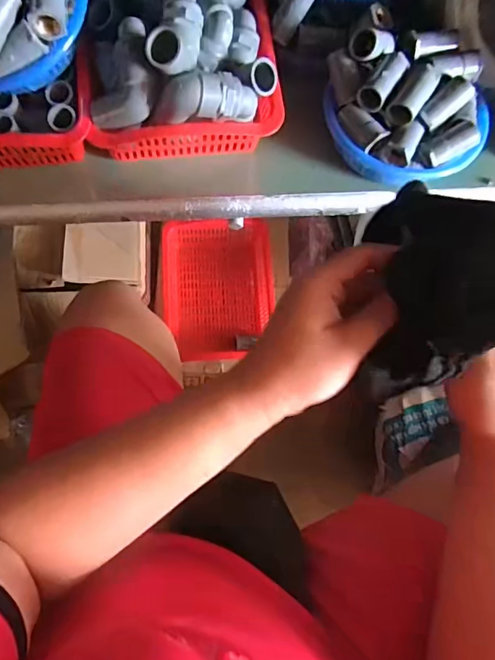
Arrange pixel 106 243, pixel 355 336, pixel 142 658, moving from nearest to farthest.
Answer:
pixel 142 658 < pixel 355 336 < pixel 106 243

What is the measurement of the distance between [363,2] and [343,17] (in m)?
0.022

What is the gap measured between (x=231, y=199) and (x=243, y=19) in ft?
0.601

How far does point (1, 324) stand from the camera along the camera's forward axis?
73.4cm

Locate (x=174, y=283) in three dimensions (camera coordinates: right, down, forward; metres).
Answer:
(-0.147, -0.093, 0.910)

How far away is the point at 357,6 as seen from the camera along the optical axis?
0.499 meters

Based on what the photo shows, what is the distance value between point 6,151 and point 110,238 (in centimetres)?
36.1

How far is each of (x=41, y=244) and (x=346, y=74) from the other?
1.888 feet

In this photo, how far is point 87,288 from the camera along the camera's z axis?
61.7 centimetres

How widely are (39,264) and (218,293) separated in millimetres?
341

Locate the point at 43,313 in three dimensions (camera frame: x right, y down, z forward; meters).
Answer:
(-0.369, -0.030, 0.802)

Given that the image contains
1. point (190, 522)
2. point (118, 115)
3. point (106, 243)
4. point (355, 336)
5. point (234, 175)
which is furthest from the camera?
point (106, 243)

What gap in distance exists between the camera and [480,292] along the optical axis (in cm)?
28.8

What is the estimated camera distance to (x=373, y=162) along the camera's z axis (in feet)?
1.620

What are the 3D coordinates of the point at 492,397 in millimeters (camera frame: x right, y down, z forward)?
(145, 40, 290)

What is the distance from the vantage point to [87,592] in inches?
13.23

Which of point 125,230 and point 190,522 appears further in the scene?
point 125,230

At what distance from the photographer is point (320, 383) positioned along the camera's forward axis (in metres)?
0.316

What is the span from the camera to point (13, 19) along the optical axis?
1.244 ft

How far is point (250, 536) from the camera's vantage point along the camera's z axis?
0.483m

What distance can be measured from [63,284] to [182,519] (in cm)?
49.3

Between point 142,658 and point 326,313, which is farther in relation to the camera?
point 326,313

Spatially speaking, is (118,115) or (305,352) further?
(118,115)
